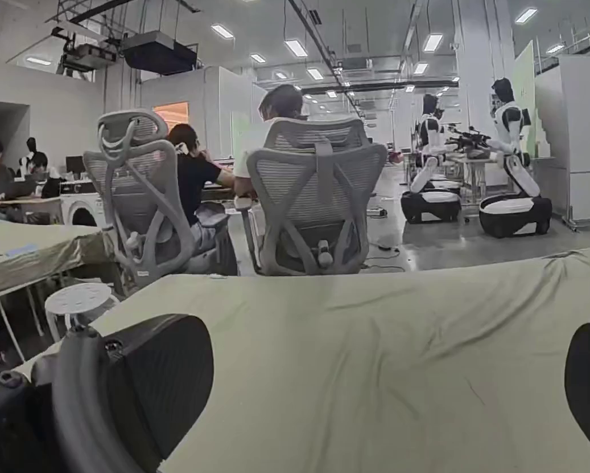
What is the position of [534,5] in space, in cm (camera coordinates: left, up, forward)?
(-498.9, 496.1, 435.0)

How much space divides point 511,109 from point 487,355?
104.93 inches

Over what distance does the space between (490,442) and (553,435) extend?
0.323ft

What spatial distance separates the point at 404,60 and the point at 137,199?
735.7cm

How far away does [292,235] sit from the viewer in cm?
127.9

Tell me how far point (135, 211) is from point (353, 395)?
1.22m

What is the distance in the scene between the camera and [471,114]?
4857 mm

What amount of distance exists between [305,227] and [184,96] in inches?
262.47

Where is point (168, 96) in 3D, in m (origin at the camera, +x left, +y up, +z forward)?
(3.074, 2.961, 6.757)

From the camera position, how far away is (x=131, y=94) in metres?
6.64

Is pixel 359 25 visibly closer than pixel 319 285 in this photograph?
No

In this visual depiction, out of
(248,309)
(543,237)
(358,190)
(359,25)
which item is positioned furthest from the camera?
(359,25)

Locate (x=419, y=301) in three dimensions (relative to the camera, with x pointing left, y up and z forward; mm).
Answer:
(-337, -192, 860)

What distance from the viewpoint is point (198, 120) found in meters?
6.69

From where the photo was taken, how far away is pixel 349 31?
22.841ft

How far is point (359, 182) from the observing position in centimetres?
116.7

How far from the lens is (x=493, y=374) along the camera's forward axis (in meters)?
0.50

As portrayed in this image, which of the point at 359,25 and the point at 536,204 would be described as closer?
the point at 536,204

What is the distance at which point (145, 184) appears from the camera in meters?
1.31

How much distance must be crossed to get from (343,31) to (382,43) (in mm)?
1042

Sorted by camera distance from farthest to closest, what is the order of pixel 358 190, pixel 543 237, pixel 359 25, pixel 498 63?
pixel 359 25
pixel 498 63
pixel 543 237
pixel 358 190

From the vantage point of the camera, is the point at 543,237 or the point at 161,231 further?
the point at 543,237

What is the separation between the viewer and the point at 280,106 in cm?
149.7
